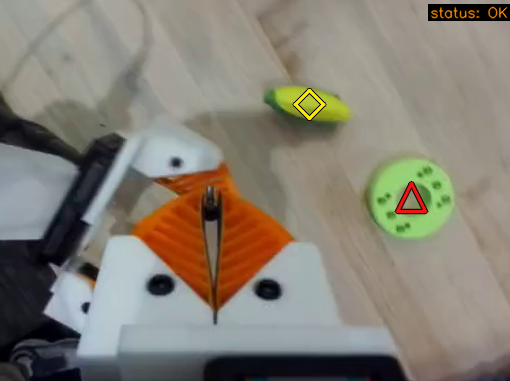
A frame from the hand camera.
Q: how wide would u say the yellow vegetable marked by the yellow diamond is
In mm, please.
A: 35 mm
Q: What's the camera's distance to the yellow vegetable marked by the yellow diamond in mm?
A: 407 mm
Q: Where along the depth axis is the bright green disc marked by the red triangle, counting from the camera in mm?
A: 446 mm
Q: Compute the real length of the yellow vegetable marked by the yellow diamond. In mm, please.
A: 92 mm
